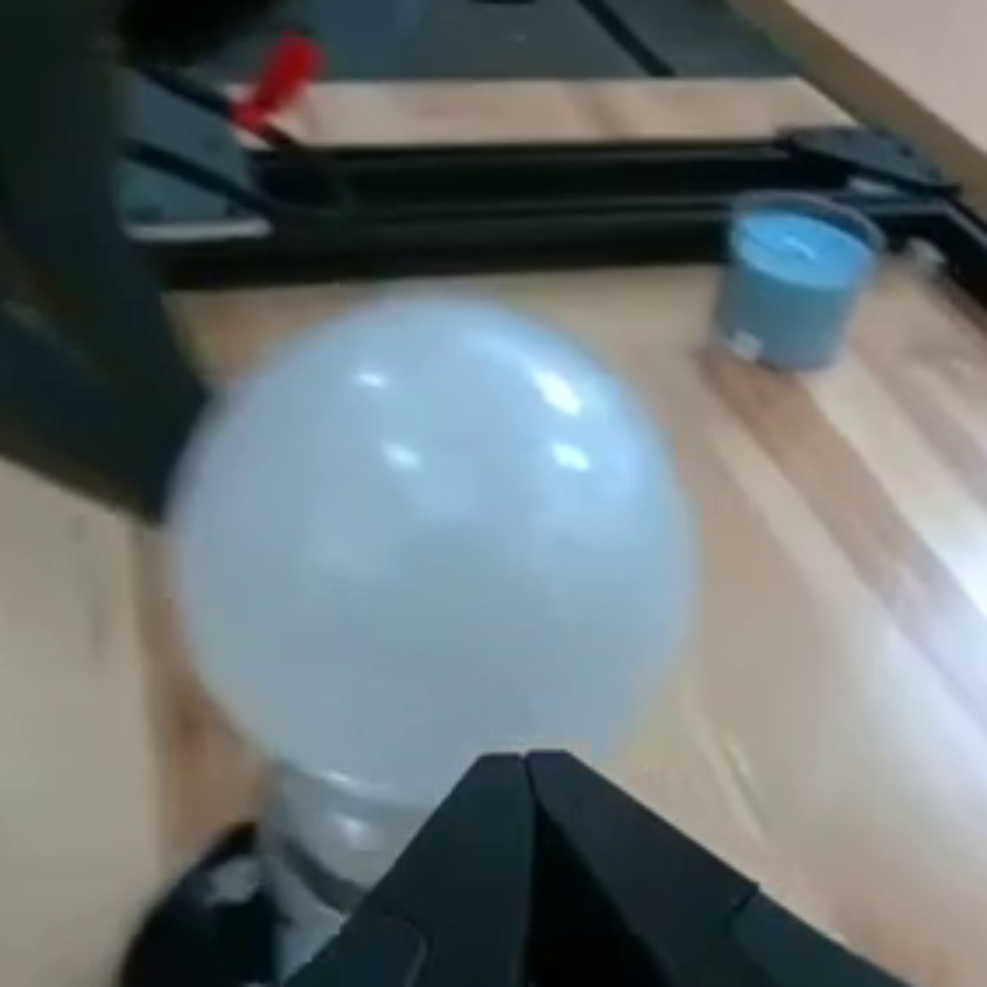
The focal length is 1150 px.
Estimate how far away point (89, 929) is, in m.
0.230
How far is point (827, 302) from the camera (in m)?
0.383
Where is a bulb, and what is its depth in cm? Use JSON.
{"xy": [432, 530], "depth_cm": 12.5}
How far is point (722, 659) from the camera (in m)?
0.299
